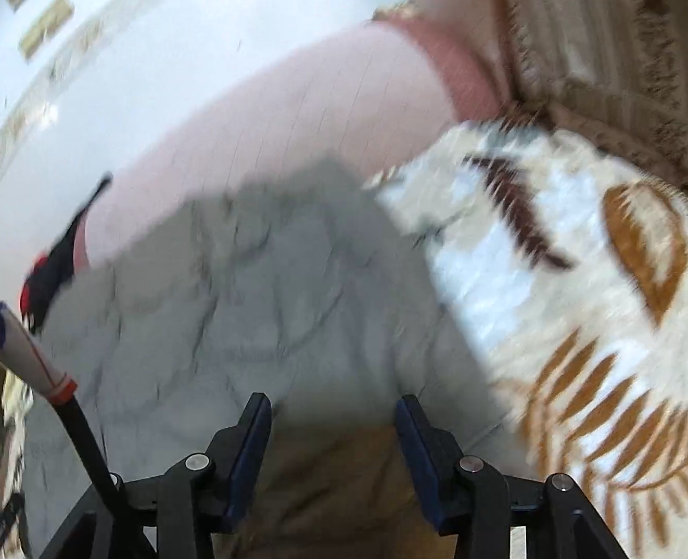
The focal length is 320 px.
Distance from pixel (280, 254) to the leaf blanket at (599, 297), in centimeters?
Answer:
21.9 centimeters
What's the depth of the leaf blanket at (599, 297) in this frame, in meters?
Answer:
0.169 meters
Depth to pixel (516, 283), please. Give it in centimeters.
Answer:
20.9 centimeters
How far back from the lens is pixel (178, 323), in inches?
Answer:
7.4 inches
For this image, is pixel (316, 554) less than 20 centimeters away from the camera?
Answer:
yes
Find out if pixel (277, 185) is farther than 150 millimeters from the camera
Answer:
yes
